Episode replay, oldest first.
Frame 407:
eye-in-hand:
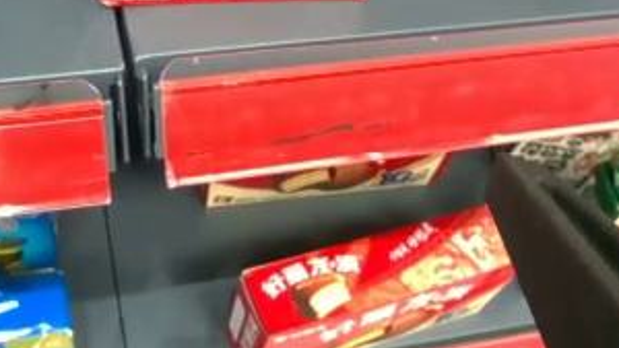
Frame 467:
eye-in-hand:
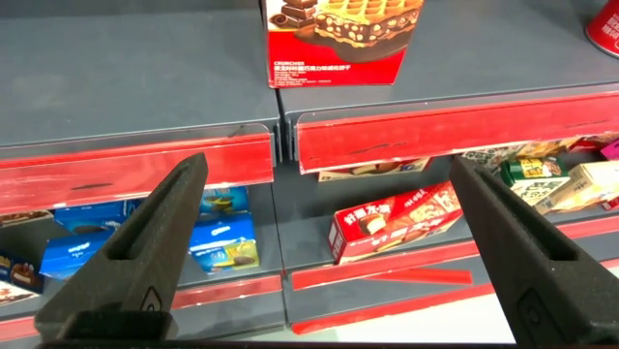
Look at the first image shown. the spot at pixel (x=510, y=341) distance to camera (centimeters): 71.4
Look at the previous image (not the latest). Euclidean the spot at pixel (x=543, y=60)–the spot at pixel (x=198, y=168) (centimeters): 13.8
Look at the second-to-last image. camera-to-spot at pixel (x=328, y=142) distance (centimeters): 26.4
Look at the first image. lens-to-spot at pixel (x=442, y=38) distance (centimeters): 26.3
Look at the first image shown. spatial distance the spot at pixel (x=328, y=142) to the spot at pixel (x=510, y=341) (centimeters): 52.0
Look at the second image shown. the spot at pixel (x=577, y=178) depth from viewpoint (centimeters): 63.1
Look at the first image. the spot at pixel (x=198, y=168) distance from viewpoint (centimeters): 25.0
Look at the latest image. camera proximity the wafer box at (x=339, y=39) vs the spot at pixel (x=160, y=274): spot at pixel (x=160, y=274)
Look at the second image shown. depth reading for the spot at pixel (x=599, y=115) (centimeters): 28.1
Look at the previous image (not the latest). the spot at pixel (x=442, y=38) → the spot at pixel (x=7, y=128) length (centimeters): 16.1
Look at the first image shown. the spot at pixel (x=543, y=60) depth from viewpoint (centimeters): 27.7
